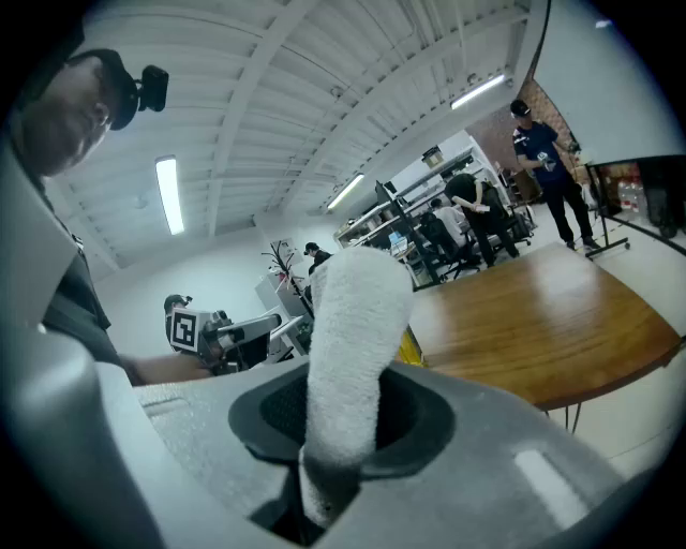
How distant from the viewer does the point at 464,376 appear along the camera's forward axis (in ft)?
0.769

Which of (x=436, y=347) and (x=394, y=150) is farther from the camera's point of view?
(x=394, y=150)

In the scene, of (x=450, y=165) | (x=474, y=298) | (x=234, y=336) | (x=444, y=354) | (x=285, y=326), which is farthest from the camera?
(x=450, y=165)

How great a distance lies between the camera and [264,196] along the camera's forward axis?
107.04 inches

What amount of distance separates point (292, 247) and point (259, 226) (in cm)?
78.8

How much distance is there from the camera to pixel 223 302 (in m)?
2.218

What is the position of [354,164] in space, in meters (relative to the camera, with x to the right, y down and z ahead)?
(0.214, -2.486, 3.205)

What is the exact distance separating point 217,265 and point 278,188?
1.769m

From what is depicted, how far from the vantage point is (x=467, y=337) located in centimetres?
32.2

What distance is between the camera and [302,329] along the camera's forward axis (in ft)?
7.368

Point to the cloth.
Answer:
[348, 344]

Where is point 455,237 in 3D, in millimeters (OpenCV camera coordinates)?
(1572, -546, 2021)

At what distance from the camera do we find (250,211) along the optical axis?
287.9 centimetres

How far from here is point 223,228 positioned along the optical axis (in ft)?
8.627

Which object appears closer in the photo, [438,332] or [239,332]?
[239,332]

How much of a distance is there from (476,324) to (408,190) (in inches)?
142.27

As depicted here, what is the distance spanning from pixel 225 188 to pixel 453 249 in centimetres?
346.4

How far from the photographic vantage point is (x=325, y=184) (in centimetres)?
346.6
